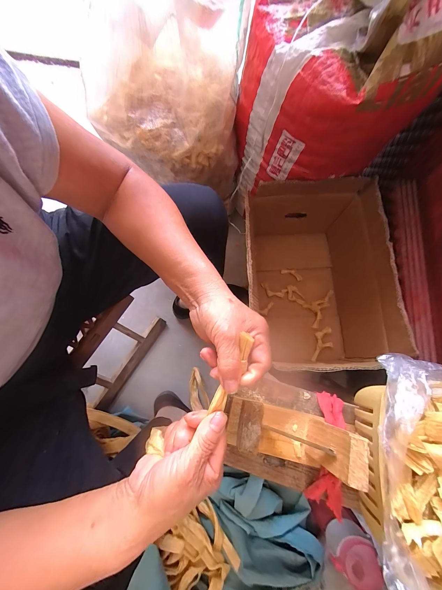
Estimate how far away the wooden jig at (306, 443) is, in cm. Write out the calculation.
Endpoints: (227, 419), (368, 463)
Real size ≈ 17.0 cm
Size in pixels = √((368 - 227)² + (463 - 419)²) = 148 px
Focal length ≈ 230 px
Distance = focal length × real size / size in pixels = 230 × 17.0 / 148 = 26.4 cm
